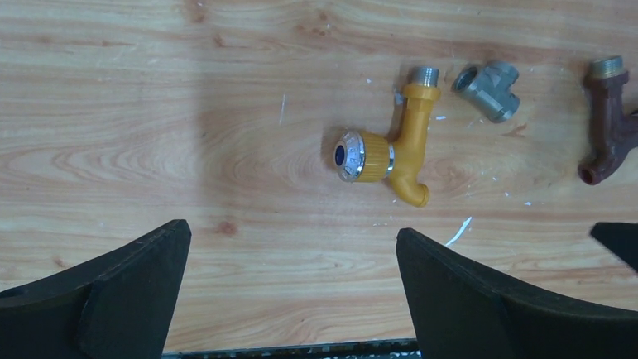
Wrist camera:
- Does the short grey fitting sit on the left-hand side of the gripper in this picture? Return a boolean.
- False
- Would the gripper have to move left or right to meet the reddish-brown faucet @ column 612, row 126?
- Going by the photo, right.
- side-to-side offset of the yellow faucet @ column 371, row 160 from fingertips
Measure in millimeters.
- Probably 54 mm to the right.
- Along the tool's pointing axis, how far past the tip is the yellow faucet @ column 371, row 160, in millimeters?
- Still 98 mm.
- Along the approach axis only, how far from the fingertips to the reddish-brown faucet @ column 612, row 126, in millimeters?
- Around 156 mm forward.
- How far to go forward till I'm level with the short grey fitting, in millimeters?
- Roughly 155 mm.
